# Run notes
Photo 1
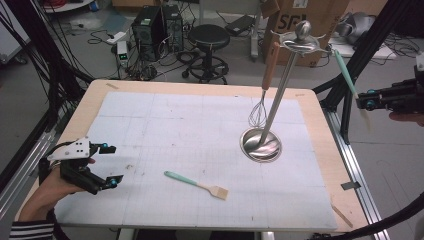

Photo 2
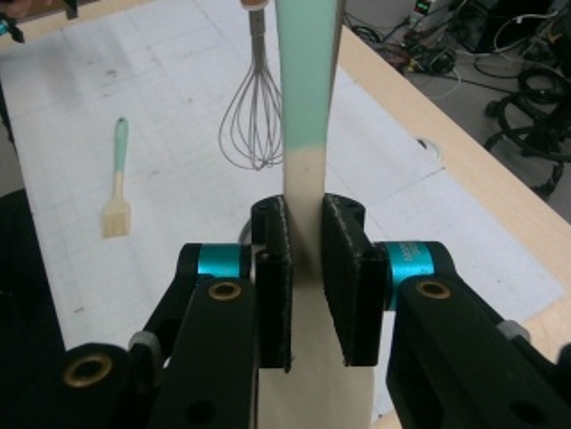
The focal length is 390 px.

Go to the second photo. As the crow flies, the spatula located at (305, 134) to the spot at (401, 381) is 64 millimetres.
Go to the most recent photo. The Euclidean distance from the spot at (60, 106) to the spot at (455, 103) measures 1406 millimetres.
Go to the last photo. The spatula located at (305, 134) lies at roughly 106 millimetres from the camera.
